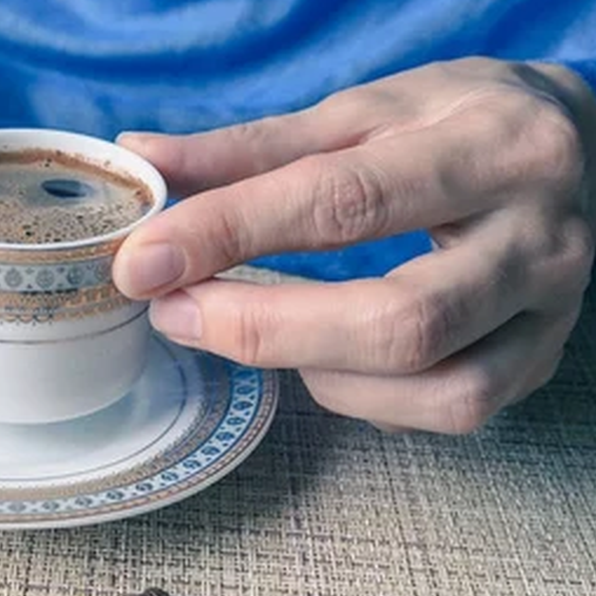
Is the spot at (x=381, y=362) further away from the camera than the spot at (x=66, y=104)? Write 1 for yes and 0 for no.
0
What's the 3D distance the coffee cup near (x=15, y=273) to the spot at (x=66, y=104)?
About 157 millimeters
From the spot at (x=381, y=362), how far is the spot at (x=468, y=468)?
About 45 millimeters
